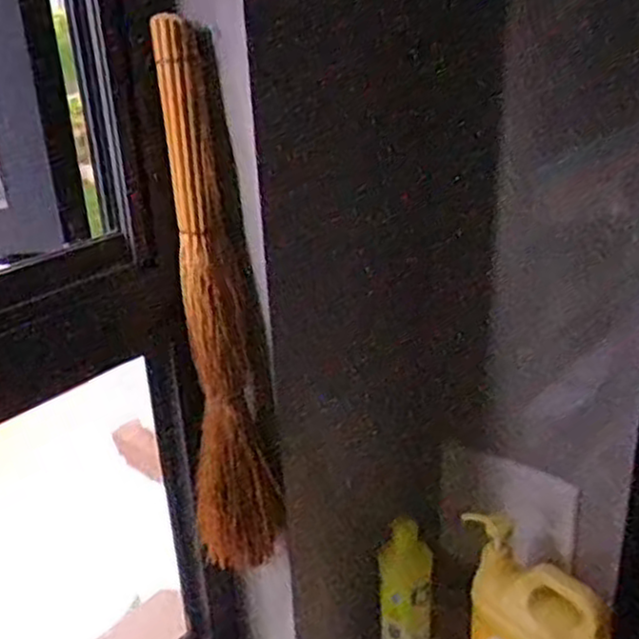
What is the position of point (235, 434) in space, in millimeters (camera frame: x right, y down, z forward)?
(-76, 104, 689)

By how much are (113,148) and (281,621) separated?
0.523m

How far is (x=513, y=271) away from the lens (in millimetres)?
769

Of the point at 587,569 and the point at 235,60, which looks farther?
the point at 587,569

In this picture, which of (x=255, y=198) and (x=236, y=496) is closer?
(x=255, y=198)

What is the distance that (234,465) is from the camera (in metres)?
0.697

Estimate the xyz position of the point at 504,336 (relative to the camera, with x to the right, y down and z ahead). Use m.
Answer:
(0.199, 0.018, 0.826)

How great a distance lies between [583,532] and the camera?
2.858 ft

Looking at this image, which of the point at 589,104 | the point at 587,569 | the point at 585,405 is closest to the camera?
the point at 589,104

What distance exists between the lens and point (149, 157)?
2.053 feet

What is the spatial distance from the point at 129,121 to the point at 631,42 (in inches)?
14.88

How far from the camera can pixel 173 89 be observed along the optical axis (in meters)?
0.597

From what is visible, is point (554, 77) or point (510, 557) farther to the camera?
point (510, 557)

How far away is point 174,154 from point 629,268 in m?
0.388

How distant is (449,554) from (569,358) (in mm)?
253

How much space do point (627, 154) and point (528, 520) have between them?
1.664 ft

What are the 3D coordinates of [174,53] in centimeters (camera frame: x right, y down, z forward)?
(-11.4, -20.9, 58.8)

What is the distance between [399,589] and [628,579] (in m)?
0.242

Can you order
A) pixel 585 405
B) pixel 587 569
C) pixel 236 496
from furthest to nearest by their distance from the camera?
pixel 587 569 > pixel 585 405 > pixel 236 496

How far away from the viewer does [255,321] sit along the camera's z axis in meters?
0.673

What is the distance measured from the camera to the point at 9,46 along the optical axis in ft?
1.956

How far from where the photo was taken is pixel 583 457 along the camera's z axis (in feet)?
2.744

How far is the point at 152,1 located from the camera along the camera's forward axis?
0.592 meters
